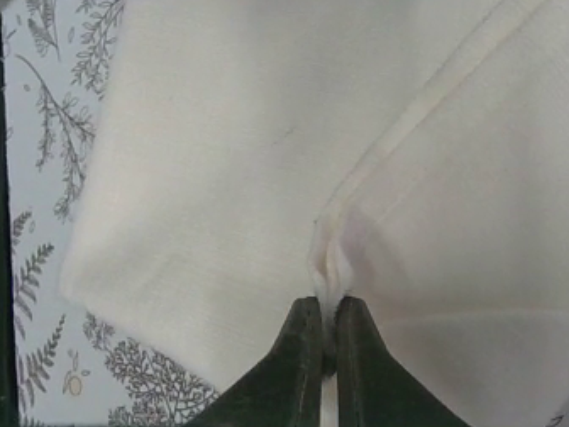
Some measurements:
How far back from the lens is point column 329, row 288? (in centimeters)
approx. 14.9cm
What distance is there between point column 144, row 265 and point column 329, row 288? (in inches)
approx. 3.8in
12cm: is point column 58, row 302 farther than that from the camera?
yep
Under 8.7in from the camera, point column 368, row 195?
yep
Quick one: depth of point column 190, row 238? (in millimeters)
approx. 220mm
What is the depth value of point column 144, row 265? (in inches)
approx. 9.0in
